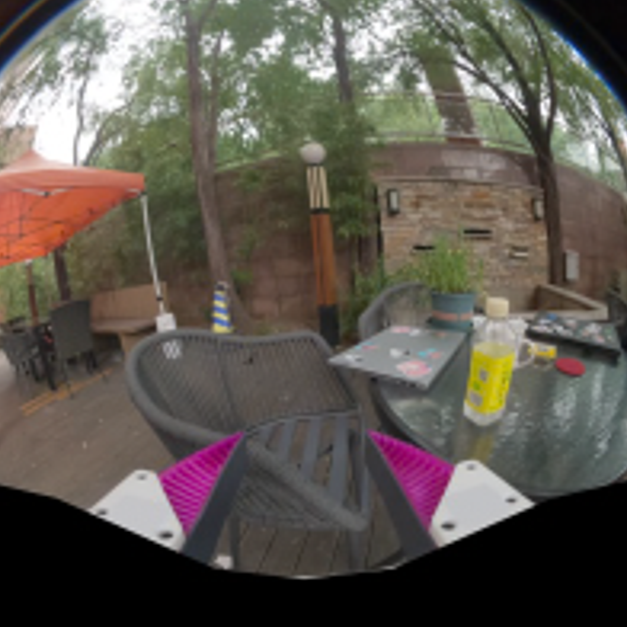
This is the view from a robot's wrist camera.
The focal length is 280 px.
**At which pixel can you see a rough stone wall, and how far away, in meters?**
(427, 209), 3.14 m

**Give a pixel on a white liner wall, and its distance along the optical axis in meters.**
I can't answer that: there isn't a white liner wall in the photo.

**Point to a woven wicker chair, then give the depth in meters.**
(251, 385), 0.94 m

